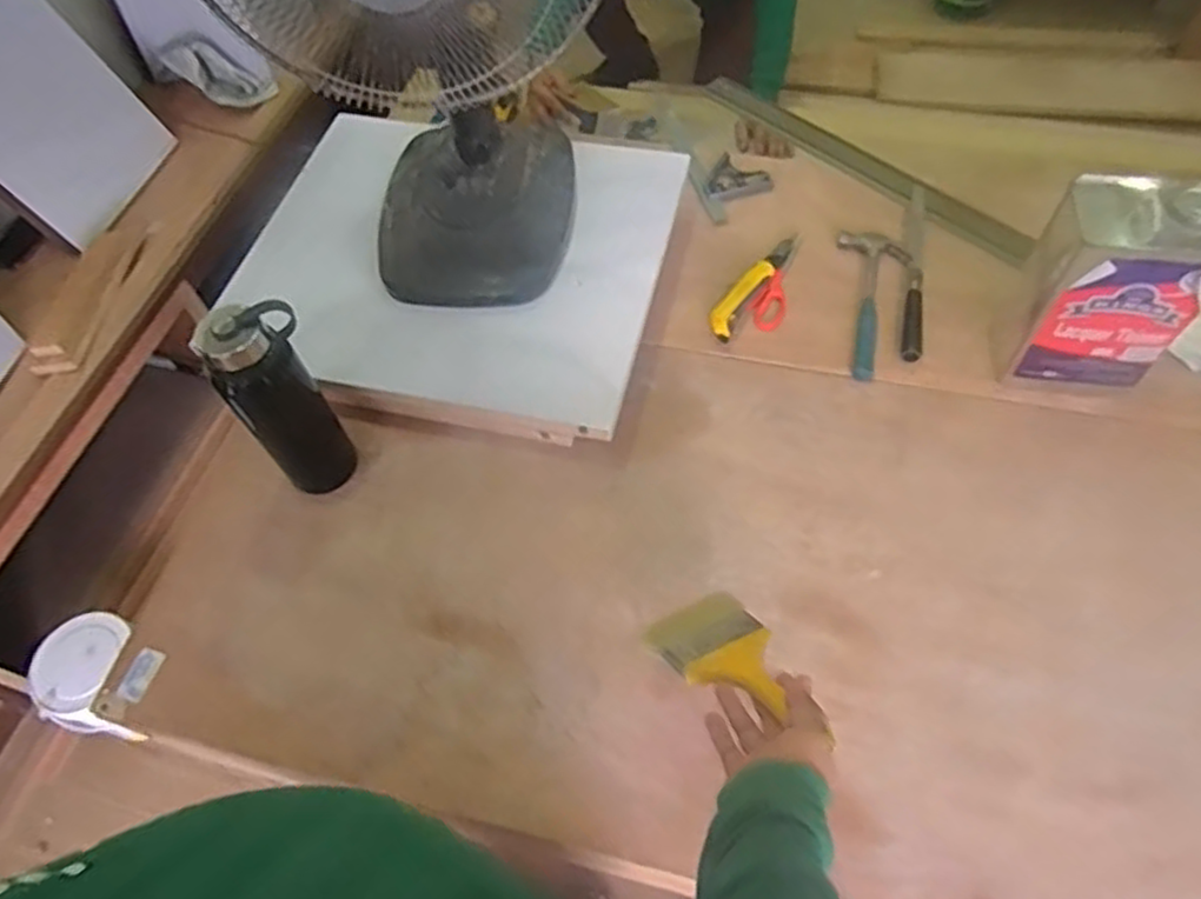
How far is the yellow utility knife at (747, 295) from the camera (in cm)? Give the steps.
Edges: (797, 244), (710, 331)
Physical span parallel to the image plane ≈ 16.4 cm
Apparent span = sqrt((797 - 710)^2 + (331 - 244)^2) = 123 px
Focal length ≈ 800 px
Depth = focal length * physical span / apparent span = 800 * 16.4 / 123 = 106.7 cm
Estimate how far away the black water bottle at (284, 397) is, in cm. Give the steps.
Edges: (230, 304), (316, 494)
Physical span parallel to the image plane ≈ 23.0 cm
Apparent span = sqrt((316 - 230)^2 + (494 - 304)^2) = 209 px
Depth = focal length * physical span / apparent span = 800 * 23.0 / 209 = 88.0 cm
